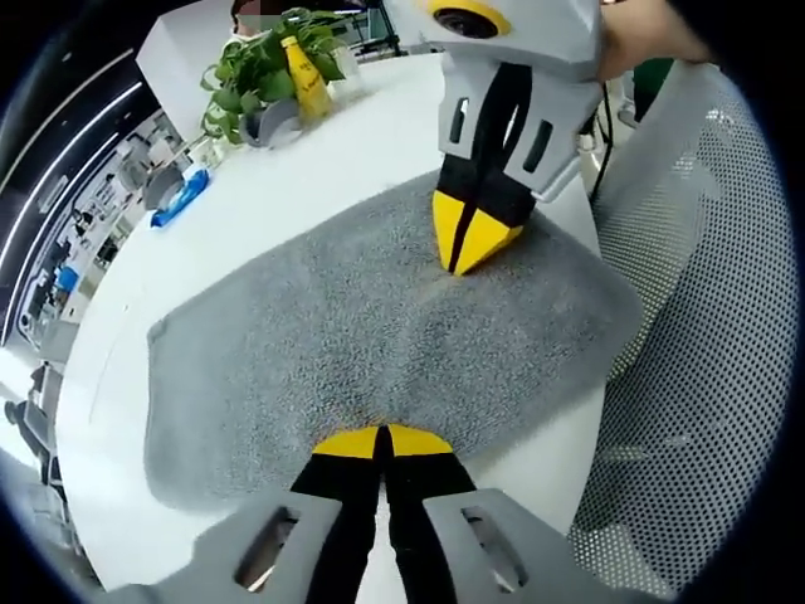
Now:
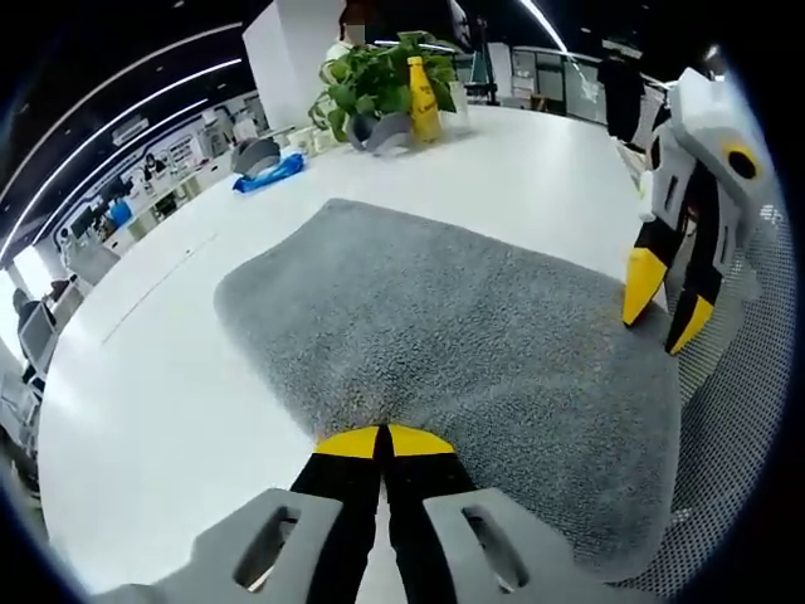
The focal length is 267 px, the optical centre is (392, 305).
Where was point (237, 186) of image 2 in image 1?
[154, 223]
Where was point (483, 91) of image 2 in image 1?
[387, 44]
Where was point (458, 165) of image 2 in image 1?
[348, 135]
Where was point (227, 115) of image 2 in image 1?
[140, 141]
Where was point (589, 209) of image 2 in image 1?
hidden
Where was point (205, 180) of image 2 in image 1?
[133, 217]
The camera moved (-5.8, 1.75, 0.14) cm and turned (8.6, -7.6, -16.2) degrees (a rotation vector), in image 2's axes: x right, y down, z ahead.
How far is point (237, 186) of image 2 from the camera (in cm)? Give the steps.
In image 1: (154, 223)
Lens distortion: too large to triangulate
Depth by eye: about 49.6 cm
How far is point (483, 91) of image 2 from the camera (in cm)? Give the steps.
In image 1: (387, 44)
Lens distortion: too large to triangulate
Depth by eye: about 130.1 cm
